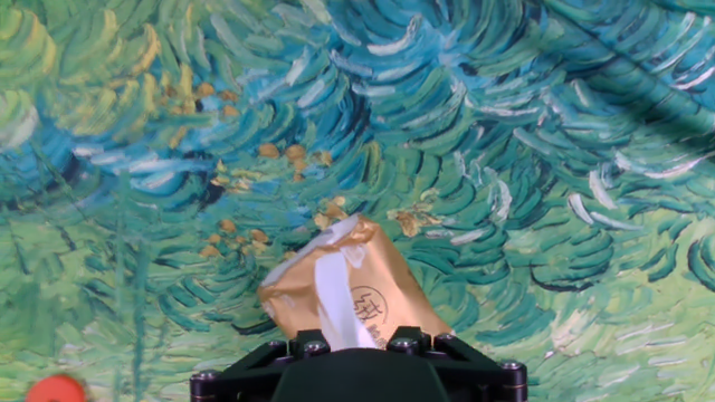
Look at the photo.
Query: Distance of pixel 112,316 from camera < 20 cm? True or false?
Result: False
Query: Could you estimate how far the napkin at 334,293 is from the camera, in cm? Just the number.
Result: 31.3
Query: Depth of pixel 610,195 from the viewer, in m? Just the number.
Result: 0.401
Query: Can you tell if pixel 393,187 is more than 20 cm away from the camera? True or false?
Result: True
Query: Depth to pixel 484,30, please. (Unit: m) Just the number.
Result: 0.399
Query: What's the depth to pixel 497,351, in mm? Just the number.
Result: 392
